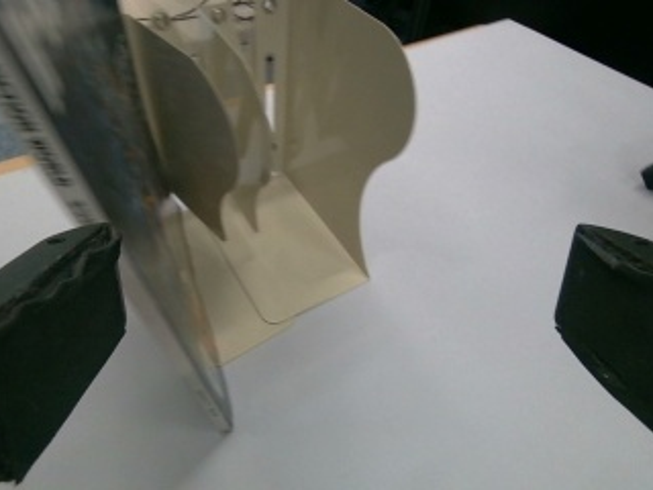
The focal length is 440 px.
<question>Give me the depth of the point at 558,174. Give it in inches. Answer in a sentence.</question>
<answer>In camera coordinates, the point at 558,174 has a depth of 17.1 in.</answer>
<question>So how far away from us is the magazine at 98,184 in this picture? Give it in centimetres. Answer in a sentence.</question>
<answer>Seen from the camera, the magazine at 98,184 lies at a depth of 10.5 cm.</answer>
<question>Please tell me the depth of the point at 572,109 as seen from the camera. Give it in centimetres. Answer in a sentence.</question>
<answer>The range from the camera to the point at 572,109 is 51.6 cm.</answer>
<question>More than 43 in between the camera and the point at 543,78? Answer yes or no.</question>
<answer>no</answer>
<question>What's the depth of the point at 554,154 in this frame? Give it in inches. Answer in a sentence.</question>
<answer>The camera sees the point at 554,154 at a depth of 18.0 in.</answer>
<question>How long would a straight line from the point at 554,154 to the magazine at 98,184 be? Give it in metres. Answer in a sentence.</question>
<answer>The estimated distance from the magazine at 98,184 to the point at 554,154 is 0.459 m.</answer>
